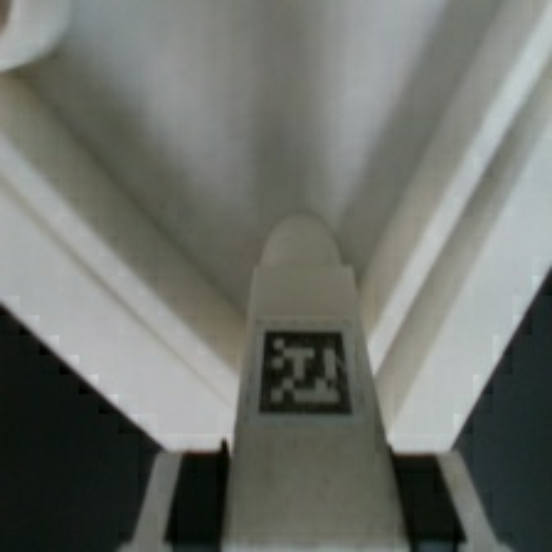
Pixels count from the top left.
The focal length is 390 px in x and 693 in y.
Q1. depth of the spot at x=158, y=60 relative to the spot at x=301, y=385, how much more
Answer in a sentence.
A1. The range offset of the spot at x=158, y=60 beyond the spot at x=301, y=385 is 5.4 centimetres.

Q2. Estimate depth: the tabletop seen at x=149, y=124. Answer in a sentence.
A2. The distance between the lens and the tabletop seen at x=149, y=124 is 13.7 centimetres.

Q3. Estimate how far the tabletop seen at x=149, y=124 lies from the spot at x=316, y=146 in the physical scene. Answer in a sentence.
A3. As the crow flies, the spot at x=316, y=146 to the tabletop seen at x=149, y=124 is 5.9 centimetres.

